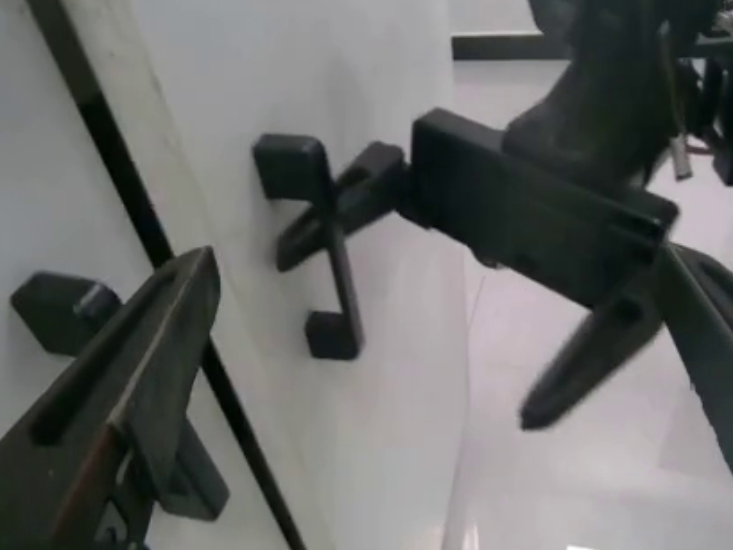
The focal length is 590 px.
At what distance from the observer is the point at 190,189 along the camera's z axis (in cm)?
19.1

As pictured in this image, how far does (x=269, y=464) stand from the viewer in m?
0.28

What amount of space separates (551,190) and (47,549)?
0.654ft

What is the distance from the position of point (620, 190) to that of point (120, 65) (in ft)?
0.57

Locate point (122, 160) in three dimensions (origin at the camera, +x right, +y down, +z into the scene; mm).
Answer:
(-76, -36, 188)

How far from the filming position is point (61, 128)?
6.67 inches

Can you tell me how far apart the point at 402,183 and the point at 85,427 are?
0.663 feet

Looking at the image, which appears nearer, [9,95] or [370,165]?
[9,95]

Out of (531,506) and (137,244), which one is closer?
(137,244)

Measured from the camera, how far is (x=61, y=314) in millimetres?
159

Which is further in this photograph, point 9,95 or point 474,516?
point 474,516

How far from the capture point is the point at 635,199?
209 mm

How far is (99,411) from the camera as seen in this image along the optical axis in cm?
8.4

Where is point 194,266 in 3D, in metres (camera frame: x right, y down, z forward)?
(-0.034, -0.002, 0.118)

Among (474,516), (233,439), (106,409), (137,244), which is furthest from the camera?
(474,516)

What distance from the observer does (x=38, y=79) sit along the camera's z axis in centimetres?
16.1

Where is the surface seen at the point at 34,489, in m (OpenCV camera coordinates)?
(-0.040, 0.026, 0.072)

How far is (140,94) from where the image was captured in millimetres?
174

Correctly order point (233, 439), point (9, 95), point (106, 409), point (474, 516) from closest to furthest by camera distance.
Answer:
point (106, 409) → point (9, 95) → point (233, 439) → point (474, 516)

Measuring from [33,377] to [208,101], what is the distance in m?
0.10

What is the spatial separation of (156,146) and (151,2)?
0.04 m

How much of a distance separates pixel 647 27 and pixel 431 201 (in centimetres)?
10.8

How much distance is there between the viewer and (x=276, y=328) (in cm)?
24.8
